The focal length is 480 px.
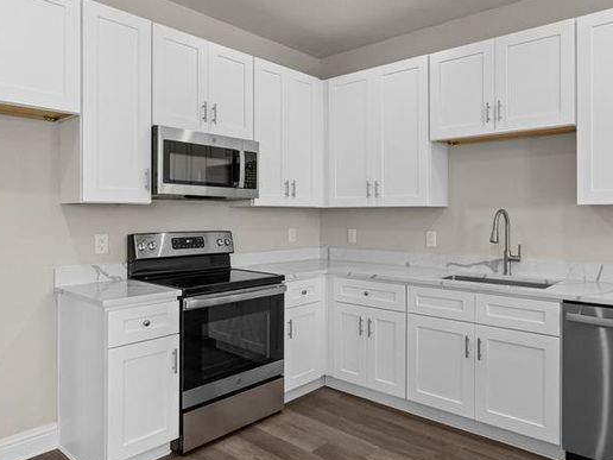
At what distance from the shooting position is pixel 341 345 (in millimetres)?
3467

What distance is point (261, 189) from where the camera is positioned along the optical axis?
11.3 ft

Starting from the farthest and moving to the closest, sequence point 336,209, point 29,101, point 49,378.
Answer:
1. point 336,209
2. point 49,378
3. point 29,101

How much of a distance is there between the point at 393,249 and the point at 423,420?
132 centimetres

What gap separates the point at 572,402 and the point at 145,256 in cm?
254

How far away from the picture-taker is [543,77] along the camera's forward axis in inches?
106

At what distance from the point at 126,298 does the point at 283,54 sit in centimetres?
261

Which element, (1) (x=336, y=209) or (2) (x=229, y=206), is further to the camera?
(1) (x=336, y=209)

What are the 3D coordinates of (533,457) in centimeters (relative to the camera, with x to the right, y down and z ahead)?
(123, 122, 257)

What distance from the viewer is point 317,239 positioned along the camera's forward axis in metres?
4.39

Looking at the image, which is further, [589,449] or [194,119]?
[194,119]

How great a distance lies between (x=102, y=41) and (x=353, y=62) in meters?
2.23

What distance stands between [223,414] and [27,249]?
140 centimetres

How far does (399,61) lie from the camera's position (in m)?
3.63

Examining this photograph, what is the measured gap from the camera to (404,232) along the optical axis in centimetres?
377

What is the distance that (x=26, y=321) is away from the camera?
8.76ft

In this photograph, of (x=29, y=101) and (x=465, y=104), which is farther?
(x=465, y=104)

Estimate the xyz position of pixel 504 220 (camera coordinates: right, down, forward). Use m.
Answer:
(1.34, -0.07, 3.19)

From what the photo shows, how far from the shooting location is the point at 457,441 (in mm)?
2755

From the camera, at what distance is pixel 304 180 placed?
3741mm

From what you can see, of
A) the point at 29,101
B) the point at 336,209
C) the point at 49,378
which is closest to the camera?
the point at 29,101

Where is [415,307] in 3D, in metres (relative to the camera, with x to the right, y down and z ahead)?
(0.70, 0.49, 3.04)

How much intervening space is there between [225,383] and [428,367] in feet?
4.05
